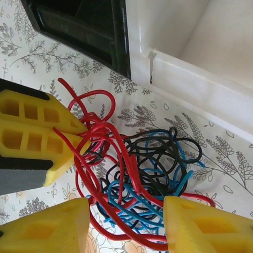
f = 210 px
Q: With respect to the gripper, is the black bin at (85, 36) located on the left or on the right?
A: left
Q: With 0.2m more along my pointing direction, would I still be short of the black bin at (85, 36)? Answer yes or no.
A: No.
